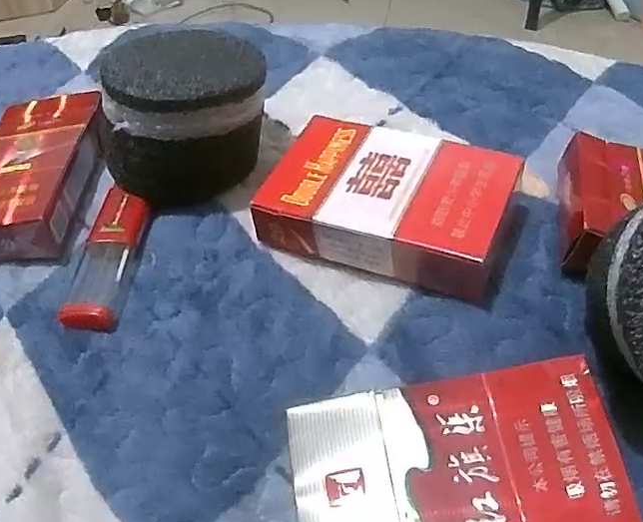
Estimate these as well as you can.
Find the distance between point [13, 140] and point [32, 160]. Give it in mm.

Just about 25 millimetres.

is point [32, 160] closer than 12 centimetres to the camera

no

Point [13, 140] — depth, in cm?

Close to 28.6 centimetres.

